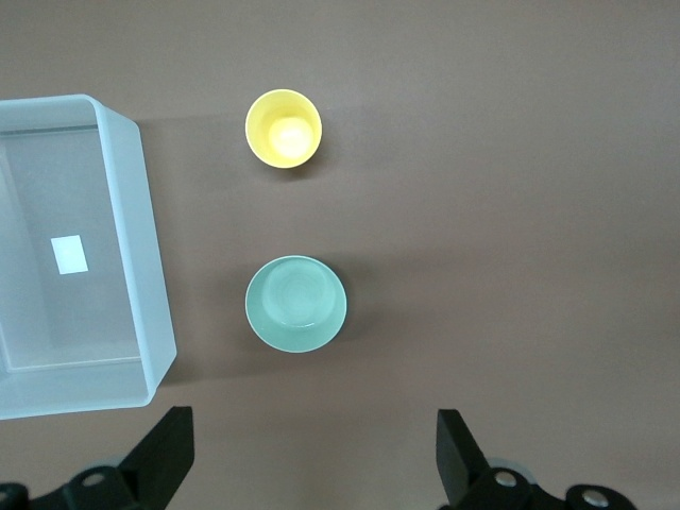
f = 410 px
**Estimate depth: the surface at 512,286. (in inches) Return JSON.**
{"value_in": 21.3}

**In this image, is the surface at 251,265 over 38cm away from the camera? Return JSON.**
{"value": true}

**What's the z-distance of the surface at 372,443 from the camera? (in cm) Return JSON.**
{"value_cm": 57.9}

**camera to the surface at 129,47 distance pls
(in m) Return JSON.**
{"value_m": 0.469}

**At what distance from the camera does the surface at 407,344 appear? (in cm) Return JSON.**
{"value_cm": 55.2}

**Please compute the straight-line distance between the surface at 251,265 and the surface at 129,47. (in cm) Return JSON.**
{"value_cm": 28.8}

